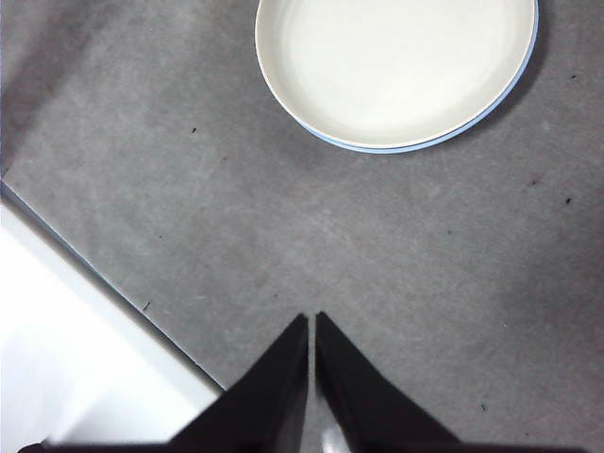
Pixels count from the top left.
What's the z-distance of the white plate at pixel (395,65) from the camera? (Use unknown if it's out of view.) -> 335mm
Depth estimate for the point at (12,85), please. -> 453mm
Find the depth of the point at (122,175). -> 391mm
